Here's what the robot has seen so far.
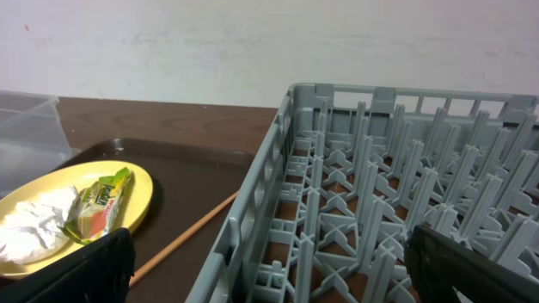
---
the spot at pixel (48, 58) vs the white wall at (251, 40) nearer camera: the white wall at (251, 40)
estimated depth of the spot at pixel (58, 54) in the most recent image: 635 mm
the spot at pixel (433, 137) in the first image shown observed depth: 399 mm
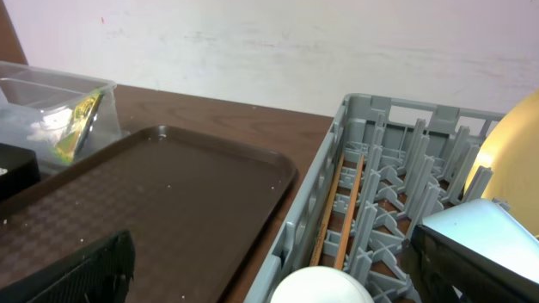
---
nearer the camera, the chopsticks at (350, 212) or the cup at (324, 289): the cup
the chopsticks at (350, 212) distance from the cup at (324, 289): 189 mm
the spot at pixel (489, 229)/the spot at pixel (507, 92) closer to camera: the spot at pixel (489, 229)
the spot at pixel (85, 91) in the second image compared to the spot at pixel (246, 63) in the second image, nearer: the spot at pixel (85, 91) in the second image
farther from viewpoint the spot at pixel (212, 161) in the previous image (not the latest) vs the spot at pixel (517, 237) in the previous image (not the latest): the spot at pixel (212, 161) in the previous image (not the latest)
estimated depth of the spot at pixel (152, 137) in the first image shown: 499 mm
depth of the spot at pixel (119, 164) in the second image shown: 419 mm
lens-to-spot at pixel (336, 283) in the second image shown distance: 152 mm
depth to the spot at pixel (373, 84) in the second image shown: 537 mm
